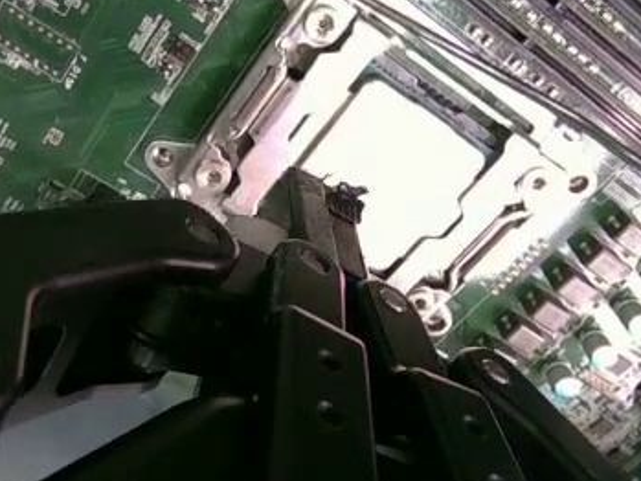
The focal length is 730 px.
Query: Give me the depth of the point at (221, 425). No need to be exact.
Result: It's 8 cm away.
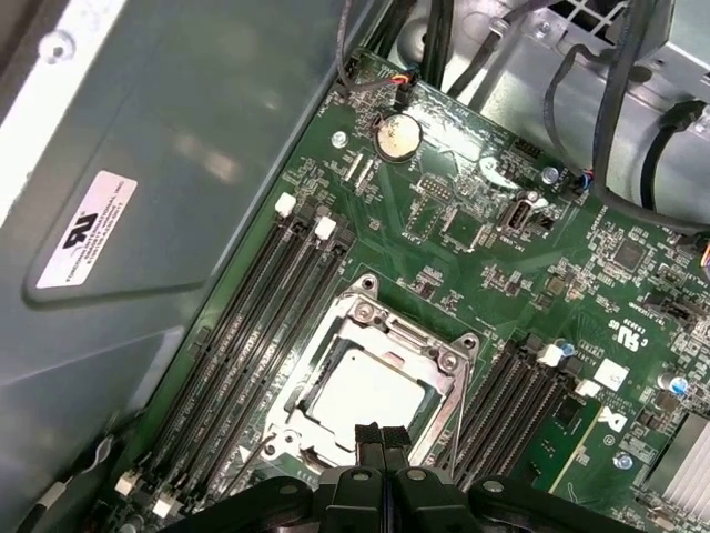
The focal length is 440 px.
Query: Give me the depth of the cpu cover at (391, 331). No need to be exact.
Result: It's 20 cm away.
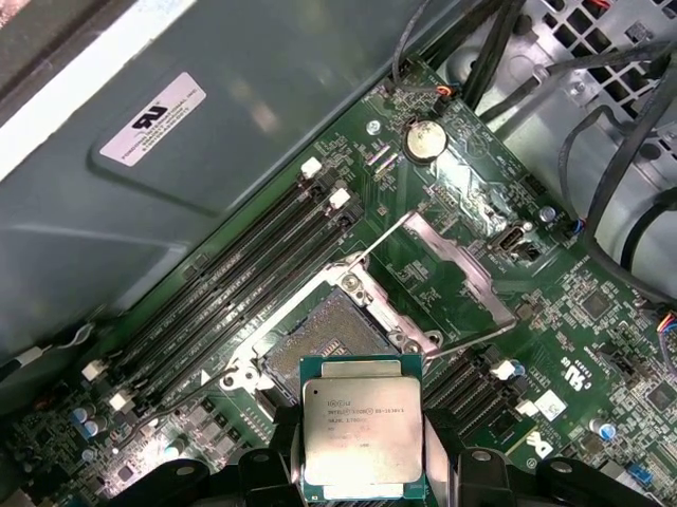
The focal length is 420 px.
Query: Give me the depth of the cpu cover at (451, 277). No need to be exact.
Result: It's 22 cm away.
